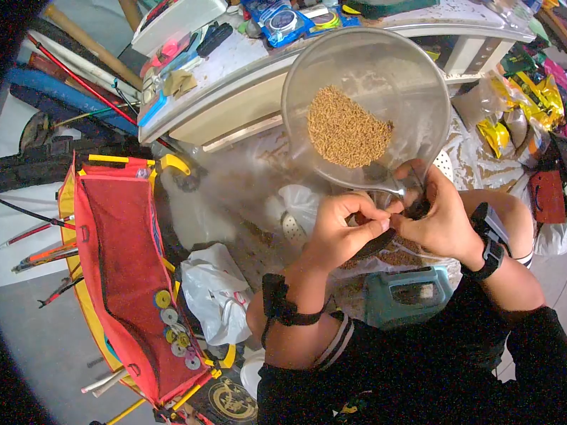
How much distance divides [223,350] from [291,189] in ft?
2.644

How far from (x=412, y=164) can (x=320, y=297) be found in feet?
0.674

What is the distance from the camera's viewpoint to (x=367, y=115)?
0.820 feet

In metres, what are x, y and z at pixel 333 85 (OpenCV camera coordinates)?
(0.061, -0.167, 0.244)

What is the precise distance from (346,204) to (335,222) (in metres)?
0.025

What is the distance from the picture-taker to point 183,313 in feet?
2.537

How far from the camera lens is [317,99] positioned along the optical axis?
0.241 m

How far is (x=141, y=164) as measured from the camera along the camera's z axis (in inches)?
29.55

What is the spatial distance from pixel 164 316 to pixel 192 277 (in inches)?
9.25

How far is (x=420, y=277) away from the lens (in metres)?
0.588

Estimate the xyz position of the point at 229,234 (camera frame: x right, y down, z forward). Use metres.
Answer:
(-0.244, 0.098, 0.959)

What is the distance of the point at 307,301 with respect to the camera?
0.265 m

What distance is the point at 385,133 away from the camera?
24.9cm

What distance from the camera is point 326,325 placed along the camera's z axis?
37.5cm

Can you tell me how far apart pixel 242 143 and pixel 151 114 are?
45.6cm

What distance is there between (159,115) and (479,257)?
0.765 m

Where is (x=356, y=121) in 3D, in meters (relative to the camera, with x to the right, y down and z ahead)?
(0.091, -0.117, 0.248)

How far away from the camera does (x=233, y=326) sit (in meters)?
0.751
